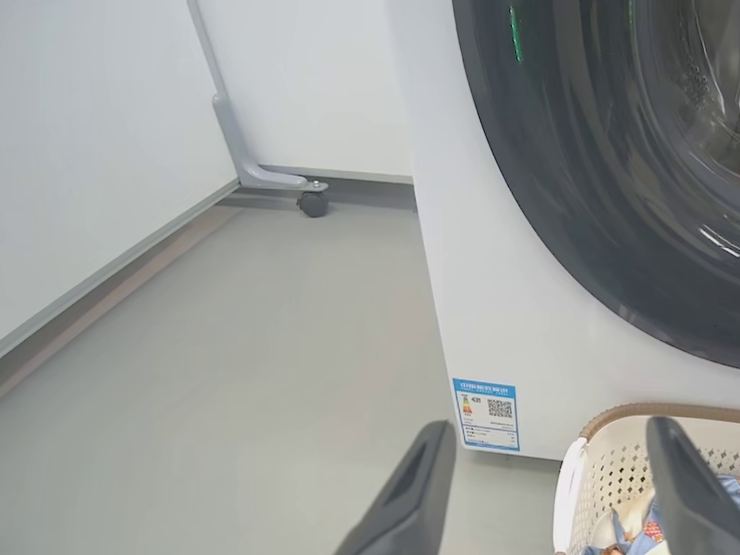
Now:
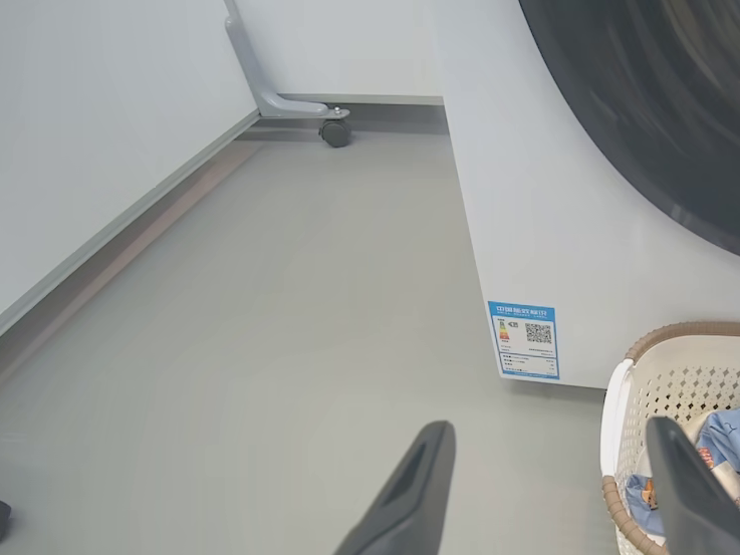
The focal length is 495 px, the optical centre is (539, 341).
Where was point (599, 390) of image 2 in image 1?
[557, 463]
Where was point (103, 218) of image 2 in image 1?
[74, 278]
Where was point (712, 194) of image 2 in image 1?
[652, 296]
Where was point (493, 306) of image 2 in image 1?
[457, 383]
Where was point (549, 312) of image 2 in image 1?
[510, 390]
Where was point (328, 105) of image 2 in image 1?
[308, 178]
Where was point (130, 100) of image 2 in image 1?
[113, 168]
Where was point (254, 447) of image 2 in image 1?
[209, 516]
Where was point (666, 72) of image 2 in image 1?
[610, 197]
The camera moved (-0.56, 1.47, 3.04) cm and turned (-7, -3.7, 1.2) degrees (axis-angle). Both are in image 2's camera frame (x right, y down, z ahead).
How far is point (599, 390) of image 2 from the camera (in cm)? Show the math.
Same point in image 1: (557, 463)
Lens distortion: small
With the camera's turn undone = (557, 463) rotated by (7, 3.7, -1.2) degrees = (590, 400)
Parallax in y = 400 - 390 = 10 px
Pixels from centre = 400 - 341 = 59 px
Depth = (focal length · move down - pixels from centre · move ahead) / parallax = (495 · 1.47 - 59 · 3.04) / 10 = (727.65 - 179.36) / 10 = 548.29 / 10 = 54.8 cm
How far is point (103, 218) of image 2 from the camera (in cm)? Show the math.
Same point in image 1: (74, 278)
Lens distortion: too large to triangulate
Estimated depth ≈ 68.2 cm
